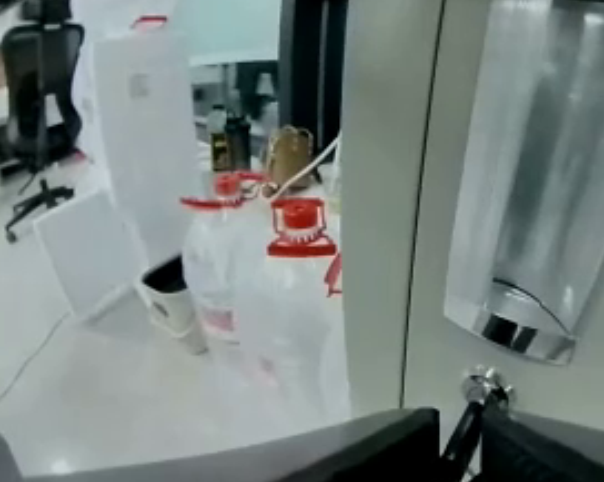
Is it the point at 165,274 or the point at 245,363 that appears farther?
the point at 165,274

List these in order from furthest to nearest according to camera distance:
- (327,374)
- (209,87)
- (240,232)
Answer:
(209,87) > (240,232) > (327,374)

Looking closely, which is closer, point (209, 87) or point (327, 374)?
point (327, 374)

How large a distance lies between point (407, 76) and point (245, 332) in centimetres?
66.8

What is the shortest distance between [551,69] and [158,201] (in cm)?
119.6

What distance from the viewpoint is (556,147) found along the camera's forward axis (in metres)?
0.061

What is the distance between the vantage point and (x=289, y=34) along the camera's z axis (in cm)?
109.2

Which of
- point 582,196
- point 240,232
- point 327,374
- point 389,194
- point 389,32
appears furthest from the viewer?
point 240,232

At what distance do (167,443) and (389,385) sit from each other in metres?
0.814

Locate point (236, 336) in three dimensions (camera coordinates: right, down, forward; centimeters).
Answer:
(-14.7, 20.2, 76.1)

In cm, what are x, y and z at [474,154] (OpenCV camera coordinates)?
(4.4, -2.4, 7.9)

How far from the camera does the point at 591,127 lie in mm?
53

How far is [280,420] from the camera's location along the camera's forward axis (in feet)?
2.248

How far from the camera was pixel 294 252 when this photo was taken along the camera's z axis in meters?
0.595

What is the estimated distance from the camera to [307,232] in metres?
0.652

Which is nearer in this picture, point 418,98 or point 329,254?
point 418,98

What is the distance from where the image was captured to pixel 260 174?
97.7 centimetres

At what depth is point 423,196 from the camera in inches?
3.87

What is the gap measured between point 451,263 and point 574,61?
0.221 feet

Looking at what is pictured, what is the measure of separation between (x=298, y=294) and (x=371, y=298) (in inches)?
17.67

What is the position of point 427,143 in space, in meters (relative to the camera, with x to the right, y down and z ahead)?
(0.035, -0.029, 0.091)

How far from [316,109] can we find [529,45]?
126.6 centimetres

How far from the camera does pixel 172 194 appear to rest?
1.157 m
